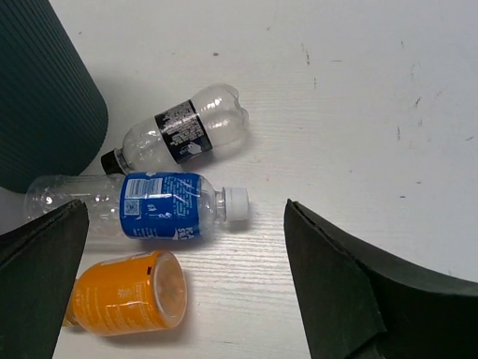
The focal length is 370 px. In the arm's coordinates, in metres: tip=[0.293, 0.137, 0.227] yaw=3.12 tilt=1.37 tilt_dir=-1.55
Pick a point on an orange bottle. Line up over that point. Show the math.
Orange bottle: pixel (135, 294)
Where the gripper would land: (241, 293)
Gap right in the picture ≈ -0.074 m
Gap up in the picture ≈ -0.011 m
Picture right, in the arm's axes = (cos(yaw), sin(yaw)) = (cos(3.12), sin(3.12)) = (-1.000, 0.022)
Picture up, in the arm's axes = (-sin(yaw), cos(yaw)) = (-0.022, -1.000)
Move = gap right × picture right + gap up × picture up = -0.074 × (-1.000, 0.022) + (-0.011) × (-0.022, -1.000) = (0.074, 0.009) m
New position = tip + move = (0.293, 0.137) + (0.074, 0.009) = (0.367, 0.146) m
Length of the move = √(0.074² + 0.009²) = 0.075 m
Already lined up (within 0.02 m)? 0.075 ≥ 0.02, so no
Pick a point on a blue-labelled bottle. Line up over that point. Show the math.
Blue-labelled bottle: pixel (166, 205)
Where the gripper would land: (241, 293)
Gap right in the picture ≈ -0.056 m
Gap up in the picture ≈ 0.066 m
Picture right, in the arm's axes = (cos(yaw), sin(yaw)) = (cos(3.12), sin(3.12)) = (-1.000, 0.022)
Picture up, in the arm's axes = (-sin(yaw), cos(yaw)) = (-0.022, -1.000)
Move = gap right × picture right + gap up × picture up = -0.056 × (-1.000, 0.022) + 0.066 × (-0.022, -1.000) = (0.055, -0.067) m
New position = tip + move = (0.293, 0.137) + (0.055, -0.067) = (0.348, 0.070) m
Length of the move = √(0.055² + (-0.067)²) = 0.087 m
Already lined up (within 0.02 m)? 0.087 ≥ 0.02, so no
